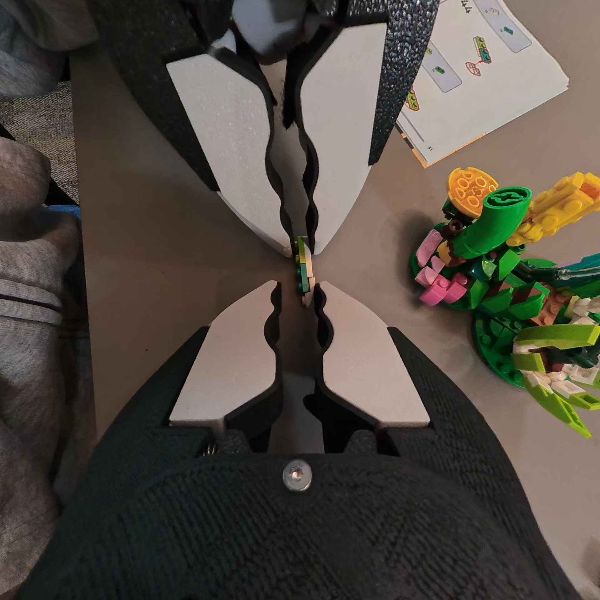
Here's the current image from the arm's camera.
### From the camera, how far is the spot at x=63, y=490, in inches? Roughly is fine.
7

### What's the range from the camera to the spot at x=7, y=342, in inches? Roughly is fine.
4

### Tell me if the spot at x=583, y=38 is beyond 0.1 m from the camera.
yes

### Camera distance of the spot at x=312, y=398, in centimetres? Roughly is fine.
14

